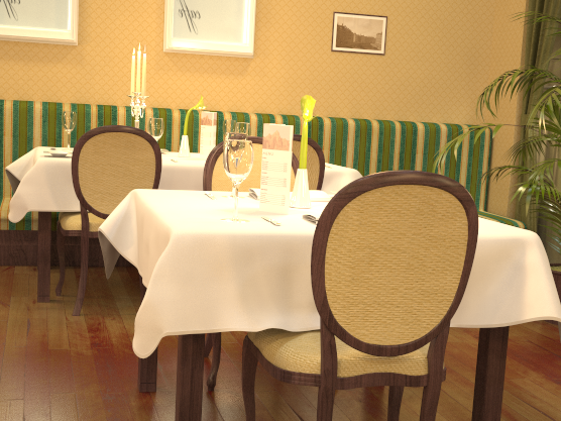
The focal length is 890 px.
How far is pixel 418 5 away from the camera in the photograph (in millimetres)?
6973

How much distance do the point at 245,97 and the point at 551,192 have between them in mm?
2812

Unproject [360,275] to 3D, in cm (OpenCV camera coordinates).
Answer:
(20, 16, 219)

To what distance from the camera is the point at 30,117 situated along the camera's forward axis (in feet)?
20.2

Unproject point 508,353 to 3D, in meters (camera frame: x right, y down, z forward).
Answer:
(1.07, 0.67, 4.17)

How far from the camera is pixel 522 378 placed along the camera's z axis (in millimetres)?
3782

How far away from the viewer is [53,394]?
3.26 meters

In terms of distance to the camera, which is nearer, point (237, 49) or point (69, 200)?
point (69, 200)

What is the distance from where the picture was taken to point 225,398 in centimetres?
332

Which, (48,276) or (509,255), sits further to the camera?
(48,276)

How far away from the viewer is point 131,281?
17.6 ft

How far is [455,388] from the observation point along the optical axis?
359 centimetres

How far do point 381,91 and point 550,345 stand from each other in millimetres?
3116

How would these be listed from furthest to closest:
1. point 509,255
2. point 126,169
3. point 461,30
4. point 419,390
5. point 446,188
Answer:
point 461,30 > point 126,169 > point 419,390 > point 509,255 > point 446,188

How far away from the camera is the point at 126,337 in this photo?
4.09 m

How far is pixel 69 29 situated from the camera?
6316 mm

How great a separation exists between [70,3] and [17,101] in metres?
0.78

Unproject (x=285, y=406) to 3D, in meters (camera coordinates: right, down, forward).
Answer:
(0.02, 0.72, 3.26)

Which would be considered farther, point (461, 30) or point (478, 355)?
point (461, 30)

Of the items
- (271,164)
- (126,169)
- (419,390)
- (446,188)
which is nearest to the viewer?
(446,188)

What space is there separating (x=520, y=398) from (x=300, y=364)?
1.56 metres

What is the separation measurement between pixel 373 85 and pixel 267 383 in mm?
3890

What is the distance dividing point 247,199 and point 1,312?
188 cm
